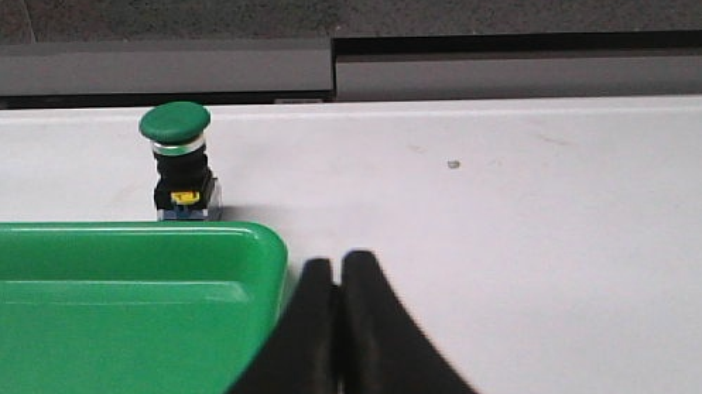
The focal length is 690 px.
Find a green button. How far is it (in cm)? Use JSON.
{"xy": [178, 120], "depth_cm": 37.8}
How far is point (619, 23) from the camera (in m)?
0.497
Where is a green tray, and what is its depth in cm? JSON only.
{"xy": [52, 346], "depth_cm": 34.0}
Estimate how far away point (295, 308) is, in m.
0.093
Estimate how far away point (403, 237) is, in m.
0.402
